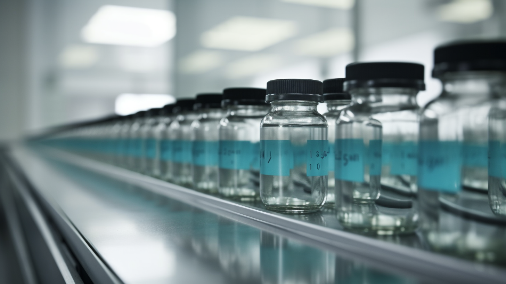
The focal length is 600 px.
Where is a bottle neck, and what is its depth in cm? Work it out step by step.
Position in the image: (384, 99)
Edges: (351, 98), (416, 99)
Size in the image = √((416 - 351)² + (99 - 98)²) = 65 px
True size ≈ 3.2 cm
Distance from the camera = focal length × true size / size in the image = 600 × 3.2 / 65 = 29.5 cm
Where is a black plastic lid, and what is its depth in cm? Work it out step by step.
Position in the image: (384, 75)
Edges: (346, 76), (423, 75)
Size in the image = √((423 - 346)² + (76 - 75)²) = 77 px
True size ≈ 3.7 cm
Distance from the camera = focal length × true size / size in the image = 600 × 3.7 / 77 = 28.8 cm
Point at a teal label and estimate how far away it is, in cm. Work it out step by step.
Position in the image: (439, 166)
Edges: (439, 141), (441, 191)
Size in the image = √((441 - 439)² + (191 - 141)²) = 50 px
True size ≈ 2.2 cm
Distance from the camera = focal length × true size / size in the image = 600 × 2.2 / 50 = 26.4 cm
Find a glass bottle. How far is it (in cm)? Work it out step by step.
Position in the image: (384, 150)
Edges: (373, 233), (384, 62)
Size in the image = √((384 - 373)² + (233 - 62)²) = 171 px
True size ≈ 8.5 cm
Distance from the camera = focal length × true size / size in the image = 600 × 8.5 / 171 = 29.8 cm
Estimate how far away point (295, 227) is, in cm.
32.3
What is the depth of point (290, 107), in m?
0.363
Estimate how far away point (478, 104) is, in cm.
25.6
